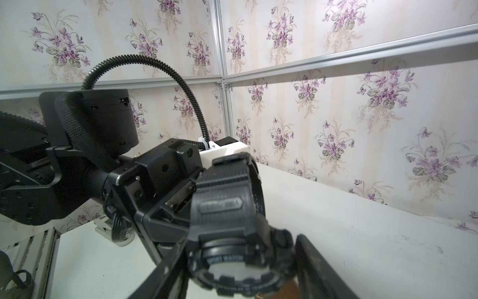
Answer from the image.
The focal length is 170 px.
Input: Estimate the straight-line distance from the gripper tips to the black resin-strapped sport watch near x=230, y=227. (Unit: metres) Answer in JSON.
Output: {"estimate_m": 0.029}
